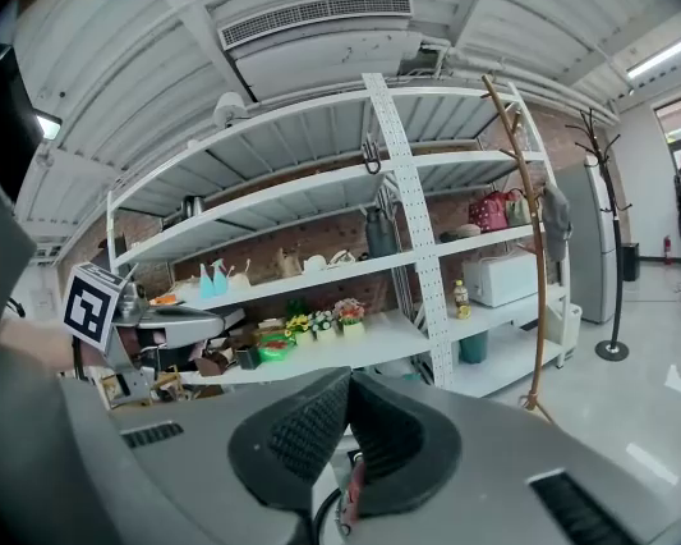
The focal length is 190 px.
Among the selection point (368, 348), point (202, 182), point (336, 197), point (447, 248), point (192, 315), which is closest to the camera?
point (192, 315)

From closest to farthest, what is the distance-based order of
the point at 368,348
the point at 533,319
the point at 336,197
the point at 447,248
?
1. the point at 447,248
2. the point at 368,348
3. the point at 336,197
4. the point at 533,319

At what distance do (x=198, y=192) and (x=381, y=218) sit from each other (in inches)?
57.98

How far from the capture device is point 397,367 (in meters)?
1.31

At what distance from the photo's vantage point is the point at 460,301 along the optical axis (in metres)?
0.88

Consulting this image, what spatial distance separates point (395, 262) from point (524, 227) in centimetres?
75.1

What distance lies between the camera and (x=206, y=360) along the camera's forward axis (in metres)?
0.89

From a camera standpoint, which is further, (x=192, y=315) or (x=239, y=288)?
(x=239, y=288)

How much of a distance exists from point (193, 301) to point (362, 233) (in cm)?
117.6

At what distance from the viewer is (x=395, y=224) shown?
134.5cm

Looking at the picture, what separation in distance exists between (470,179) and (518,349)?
1.28 m

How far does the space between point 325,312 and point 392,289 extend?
624 mm

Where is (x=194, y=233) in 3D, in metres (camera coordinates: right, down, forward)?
(-0.827, -0.223, 0.960)

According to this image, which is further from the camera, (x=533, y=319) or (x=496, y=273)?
(x=533, y=319)

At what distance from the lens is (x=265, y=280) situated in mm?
1537

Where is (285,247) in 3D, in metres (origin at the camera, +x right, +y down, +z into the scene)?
(-0.432, -0.196, 1.496)

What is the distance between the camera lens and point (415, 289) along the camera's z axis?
1.43m

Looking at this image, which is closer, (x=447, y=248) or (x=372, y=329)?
(x=447, y=248)

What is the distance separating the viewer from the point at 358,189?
1.01m

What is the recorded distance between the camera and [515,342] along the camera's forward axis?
1078mm

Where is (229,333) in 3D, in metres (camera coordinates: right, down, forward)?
(-0.804, 0.429, 1.266)

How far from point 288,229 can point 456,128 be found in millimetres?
1514

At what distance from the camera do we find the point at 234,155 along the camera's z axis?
3.427ft
